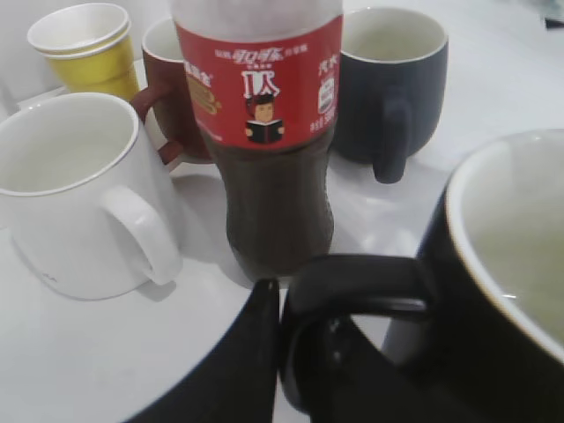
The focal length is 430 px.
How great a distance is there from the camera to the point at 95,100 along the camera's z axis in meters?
0.249

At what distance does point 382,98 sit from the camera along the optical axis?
0.855 ft

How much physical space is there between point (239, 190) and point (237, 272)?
0.080 m

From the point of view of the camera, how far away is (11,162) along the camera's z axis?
233 millimetres

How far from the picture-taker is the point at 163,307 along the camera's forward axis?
0.247 meters

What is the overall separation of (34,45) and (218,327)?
232 mm

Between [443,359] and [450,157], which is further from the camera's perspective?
[450,157]

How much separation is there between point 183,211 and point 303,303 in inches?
8.69

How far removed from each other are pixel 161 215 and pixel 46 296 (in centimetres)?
8.8

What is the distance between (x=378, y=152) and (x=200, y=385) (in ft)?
0.742

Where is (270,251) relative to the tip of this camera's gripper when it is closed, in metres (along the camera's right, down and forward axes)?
(-0.009, -0.007, 0.101)

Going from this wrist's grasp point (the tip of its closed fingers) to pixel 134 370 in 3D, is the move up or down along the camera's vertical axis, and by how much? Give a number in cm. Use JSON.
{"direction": "down", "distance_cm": 5.3}

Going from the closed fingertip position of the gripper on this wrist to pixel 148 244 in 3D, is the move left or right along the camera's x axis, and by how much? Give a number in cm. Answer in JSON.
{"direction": "left", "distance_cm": 6.5}

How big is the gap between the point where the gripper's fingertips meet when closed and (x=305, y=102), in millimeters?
79

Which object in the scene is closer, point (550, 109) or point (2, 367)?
point (2, 367)

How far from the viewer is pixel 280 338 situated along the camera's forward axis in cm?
9.6

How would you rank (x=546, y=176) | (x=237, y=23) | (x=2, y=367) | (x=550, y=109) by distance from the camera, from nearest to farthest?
(x=546, y=176)
(x=237, y=23)
(x=2, y=367)
(x=550, y=109)

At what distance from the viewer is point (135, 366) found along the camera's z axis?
0.225 metres

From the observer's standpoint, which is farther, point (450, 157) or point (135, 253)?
point (450, 157)

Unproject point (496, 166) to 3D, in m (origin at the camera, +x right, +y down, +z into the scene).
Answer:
(0.051, -0.007, 0.105)

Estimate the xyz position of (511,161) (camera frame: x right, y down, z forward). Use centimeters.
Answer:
(5.6, -0.9, 10.7)

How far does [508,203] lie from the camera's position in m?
0.115

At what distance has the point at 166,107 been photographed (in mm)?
297

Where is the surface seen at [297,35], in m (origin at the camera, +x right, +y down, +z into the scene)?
(0.005, -0.051, 0.139)

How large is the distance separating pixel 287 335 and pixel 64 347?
7.52 inches

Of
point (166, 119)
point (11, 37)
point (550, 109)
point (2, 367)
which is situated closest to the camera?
point (2, 367)

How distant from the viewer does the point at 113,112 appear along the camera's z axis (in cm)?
24.7
